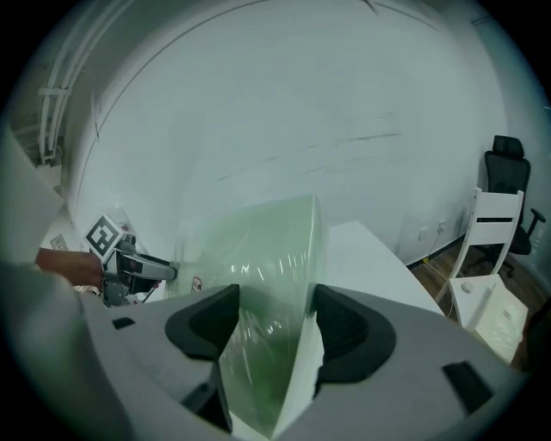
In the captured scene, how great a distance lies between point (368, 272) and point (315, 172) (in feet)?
1.60

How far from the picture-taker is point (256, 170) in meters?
0.61

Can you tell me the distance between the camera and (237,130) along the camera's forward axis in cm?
53.8

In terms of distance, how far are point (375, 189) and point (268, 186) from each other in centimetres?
58.4

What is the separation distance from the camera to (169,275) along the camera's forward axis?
0.540ft

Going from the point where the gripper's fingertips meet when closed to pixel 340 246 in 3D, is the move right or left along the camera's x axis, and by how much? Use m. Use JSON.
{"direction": "right", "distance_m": 0.209}

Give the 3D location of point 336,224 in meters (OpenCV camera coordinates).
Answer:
(0.334, 0.024, 0.696)

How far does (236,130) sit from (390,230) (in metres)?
1.06

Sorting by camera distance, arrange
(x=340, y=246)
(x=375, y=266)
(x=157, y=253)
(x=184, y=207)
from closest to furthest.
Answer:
(x=375, y=266) → (x=340, y=246) → (x=184, y=207) → (x=157, y=253)

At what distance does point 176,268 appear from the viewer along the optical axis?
0.548ft

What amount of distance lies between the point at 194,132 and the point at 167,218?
0.61m

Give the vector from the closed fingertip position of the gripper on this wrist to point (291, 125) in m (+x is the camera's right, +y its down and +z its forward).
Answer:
(0.074, -0.487, 0.412)

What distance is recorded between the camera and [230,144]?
22.30 inches

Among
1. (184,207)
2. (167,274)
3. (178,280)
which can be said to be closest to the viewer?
(178,280)

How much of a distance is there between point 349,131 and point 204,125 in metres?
0.72

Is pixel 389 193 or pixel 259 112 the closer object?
pixel 259 112

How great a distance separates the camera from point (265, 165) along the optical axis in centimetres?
60.3

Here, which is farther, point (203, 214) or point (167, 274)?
point (203, 214)

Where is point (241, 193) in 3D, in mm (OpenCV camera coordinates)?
(-186, -141, 666)

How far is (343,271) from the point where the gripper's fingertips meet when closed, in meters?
0.27

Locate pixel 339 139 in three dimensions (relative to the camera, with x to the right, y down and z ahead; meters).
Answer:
(0.297, -0.380, 0.526)

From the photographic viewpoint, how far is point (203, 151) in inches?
22.93

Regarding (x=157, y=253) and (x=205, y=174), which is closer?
(x=205, y=174)

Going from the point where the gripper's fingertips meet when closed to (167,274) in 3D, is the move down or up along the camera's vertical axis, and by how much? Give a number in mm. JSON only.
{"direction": "down", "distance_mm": 41}

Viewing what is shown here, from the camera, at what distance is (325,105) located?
46.4cm

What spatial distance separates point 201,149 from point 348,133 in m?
0.74

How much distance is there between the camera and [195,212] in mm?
732
